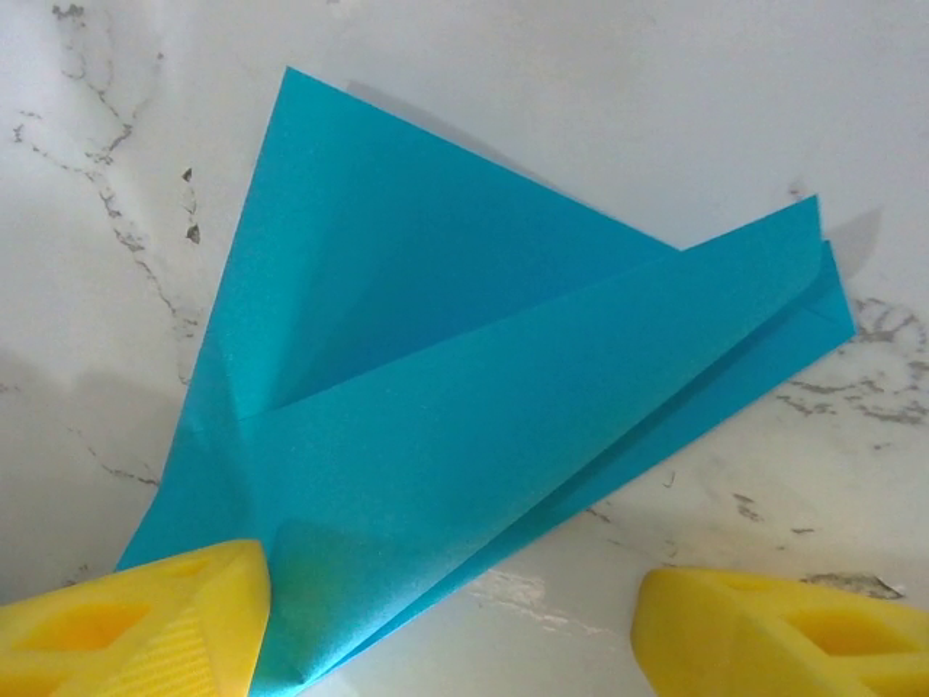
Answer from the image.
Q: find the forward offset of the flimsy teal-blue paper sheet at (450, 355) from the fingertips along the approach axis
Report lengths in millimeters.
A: 11 mm ahead.
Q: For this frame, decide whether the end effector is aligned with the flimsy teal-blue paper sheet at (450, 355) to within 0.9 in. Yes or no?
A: no
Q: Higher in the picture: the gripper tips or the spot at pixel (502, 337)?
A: The spot at pixel (502, 337) is higher in the picture.
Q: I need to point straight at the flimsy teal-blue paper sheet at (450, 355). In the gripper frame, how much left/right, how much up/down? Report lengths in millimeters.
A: You'd move 3 mm to the left and 34 mm up.
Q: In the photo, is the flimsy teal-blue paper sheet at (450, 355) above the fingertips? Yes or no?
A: Yes.
